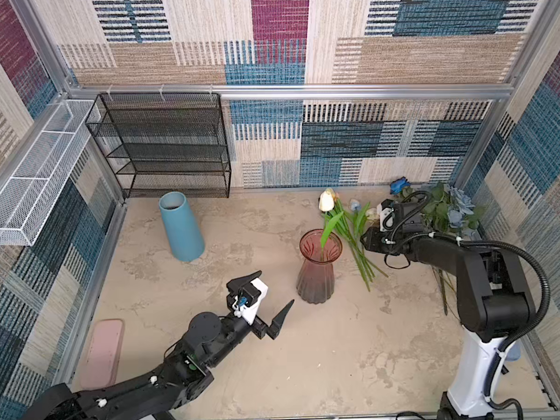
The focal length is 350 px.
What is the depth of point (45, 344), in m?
0.852
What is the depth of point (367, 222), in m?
1.146
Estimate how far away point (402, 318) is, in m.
0.947
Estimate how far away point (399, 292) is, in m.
0.988
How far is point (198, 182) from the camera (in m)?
1.243
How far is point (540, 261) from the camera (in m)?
0.904
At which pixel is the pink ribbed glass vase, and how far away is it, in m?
(315, 285), 1.017 m
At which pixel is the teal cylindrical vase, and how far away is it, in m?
(184, 237), 0.974 m
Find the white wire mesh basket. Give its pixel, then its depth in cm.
(19, 215), 71.4 cm
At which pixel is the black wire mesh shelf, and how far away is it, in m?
(155, 145), 1.129 m
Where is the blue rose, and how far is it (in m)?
(396, 187), 1.190 m
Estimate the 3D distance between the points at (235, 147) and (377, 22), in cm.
53.6
